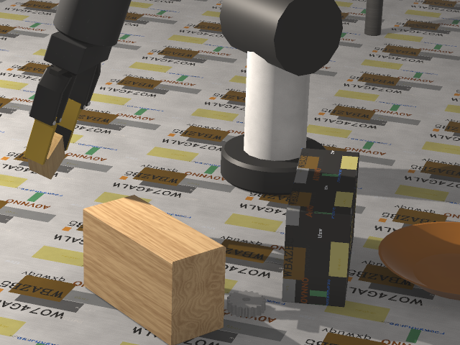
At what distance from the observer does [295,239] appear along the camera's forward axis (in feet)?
4.43

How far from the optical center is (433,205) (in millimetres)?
1622

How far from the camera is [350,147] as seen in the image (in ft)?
5.88

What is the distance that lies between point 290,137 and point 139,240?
0.39 m

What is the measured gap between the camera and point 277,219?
156.9 cm

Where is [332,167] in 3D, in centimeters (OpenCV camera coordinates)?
(11.0, -0.6, 145.0)

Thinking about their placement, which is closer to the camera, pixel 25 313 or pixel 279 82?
pixel 25 313

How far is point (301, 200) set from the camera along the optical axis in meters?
1.36

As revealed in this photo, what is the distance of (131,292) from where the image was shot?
1323 mm

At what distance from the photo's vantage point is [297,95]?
1.62 meters

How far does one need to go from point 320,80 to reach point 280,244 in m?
0.59

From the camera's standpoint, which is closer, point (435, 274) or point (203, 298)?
point (203, 298)

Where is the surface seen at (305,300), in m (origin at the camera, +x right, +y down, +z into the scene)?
(0.077, 0.130, 1.375)

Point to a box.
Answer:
(320, 228)

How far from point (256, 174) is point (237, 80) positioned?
1.422 feet

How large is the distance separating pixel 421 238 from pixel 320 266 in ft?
0.60

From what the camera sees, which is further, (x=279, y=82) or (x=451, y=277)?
(x=279, y=82)

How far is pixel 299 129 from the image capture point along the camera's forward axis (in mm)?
1641
